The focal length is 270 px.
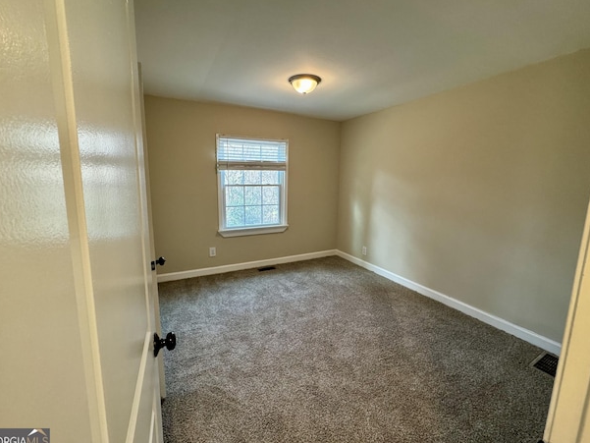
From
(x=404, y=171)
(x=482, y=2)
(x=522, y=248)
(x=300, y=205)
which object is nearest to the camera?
(x=482, y=2)

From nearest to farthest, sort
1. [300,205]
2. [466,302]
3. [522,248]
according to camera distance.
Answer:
[522,248] < [466,302] < [300,205]

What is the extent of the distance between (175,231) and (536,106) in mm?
3827

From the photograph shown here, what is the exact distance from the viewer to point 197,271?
11.8 ft

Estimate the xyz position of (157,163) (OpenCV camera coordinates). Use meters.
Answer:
(-1.64, -0.69, 3.16)

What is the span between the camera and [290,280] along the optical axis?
138 inches

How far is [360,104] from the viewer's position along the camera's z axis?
3.30 meters

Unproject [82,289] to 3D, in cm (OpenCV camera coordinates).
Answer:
(-26, 8, 33)

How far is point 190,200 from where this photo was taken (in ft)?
11.3

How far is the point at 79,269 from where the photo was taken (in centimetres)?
32

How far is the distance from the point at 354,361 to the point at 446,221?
1801 mm

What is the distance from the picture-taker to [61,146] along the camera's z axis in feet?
0.90

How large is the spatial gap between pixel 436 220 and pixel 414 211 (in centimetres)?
29

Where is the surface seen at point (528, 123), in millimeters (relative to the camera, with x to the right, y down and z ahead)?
(1911, -805, 2174)

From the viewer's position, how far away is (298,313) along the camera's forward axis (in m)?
2.68

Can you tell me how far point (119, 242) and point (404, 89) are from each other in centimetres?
303

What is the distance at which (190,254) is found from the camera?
3524 mm

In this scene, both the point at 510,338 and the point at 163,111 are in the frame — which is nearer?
the point at 510,338

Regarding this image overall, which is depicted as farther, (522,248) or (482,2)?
(522,248)

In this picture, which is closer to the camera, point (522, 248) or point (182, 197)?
point (522, 248)

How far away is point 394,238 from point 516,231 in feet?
4.47

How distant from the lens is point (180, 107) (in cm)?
320

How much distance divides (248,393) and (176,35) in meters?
2.38
